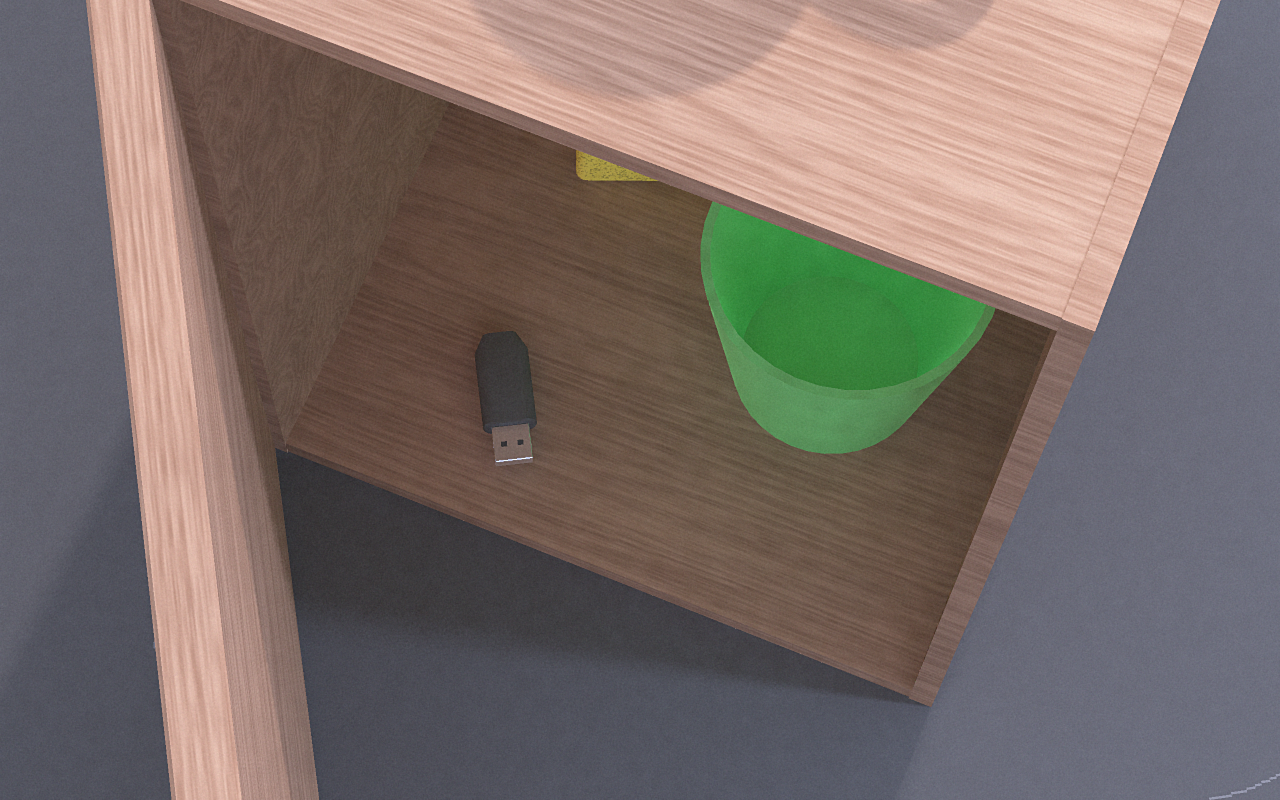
> Tell me if the plug at [506, 396] is nearer to the camera than 29 in.
no
> What's the distance from my viewpoint to the spot at [277, 471]?
37.1 in
> is the camera less than 22 in away from the spot at [451, 647]
no
> How far into the scene is the spot at [1164, 489], counting from the camera?
37.5 in
> Report the point-to-point distance between the plug at [506, 396] and the spot at [428, 238].
2.6 in
> Using depth, how far is the spot at [1164, 489] from the spot at [277, 471]?
11.3 in
> Guess how far the spot at [387, 243] is from the lens.
38.2 in
> i need the depth for the spot at [373, 122]
35.3 in
